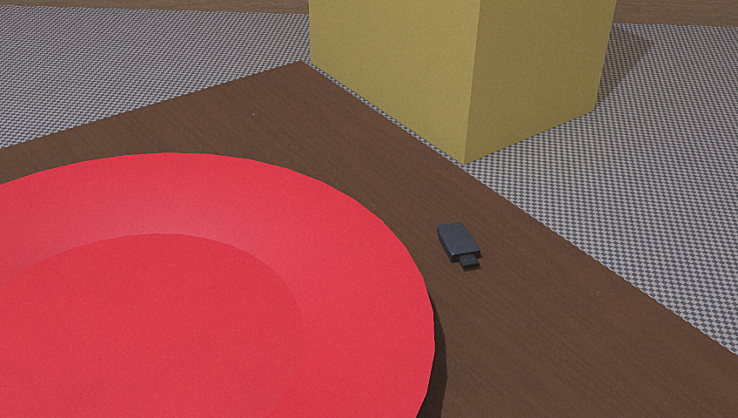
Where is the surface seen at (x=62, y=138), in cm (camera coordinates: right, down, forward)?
(-17.3, -4.0, 45.5)

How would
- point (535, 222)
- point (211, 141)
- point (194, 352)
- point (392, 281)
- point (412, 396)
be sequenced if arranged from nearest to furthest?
point (412, 396) → point (194, 352) → point (392, 281) → point (535, 222) → point (211, 141)

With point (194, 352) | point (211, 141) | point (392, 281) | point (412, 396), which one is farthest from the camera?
point (211, 141)

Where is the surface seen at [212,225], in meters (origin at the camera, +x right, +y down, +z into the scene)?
(-0.074, 0.008, 0.382)

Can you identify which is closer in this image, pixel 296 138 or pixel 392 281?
pixel 392 281

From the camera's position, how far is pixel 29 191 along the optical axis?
0.388 meters

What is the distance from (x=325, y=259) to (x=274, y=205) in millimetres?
46

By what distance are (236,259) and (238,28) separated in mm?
2538

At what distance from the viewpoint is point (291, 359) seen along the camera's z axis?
1.041ft

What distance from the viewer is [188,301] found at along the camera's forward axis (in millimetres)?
343

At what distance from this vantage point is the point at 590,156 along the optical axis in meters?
2.159

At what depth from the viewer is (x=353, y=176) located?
1.409 ft

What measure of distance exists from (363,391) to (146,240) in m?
0.140

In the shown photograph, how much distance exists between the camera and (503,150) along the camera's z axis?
217.6cm

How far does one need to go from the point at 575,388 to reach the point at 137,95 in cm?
224.9

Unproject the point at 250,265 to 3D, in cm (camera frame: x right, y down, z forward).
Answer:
(-5.3, 2.5, 36.3)

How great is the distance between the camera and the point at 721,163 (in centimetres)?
214.2

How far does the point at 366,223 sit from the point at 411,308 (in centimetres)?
5.9

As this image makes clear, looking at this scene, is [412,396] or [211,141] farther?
[211,141]

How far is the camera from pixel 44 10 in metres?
2.881

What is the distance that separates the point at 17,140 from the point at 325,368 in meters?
2.097

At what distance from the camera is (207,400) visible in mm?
300
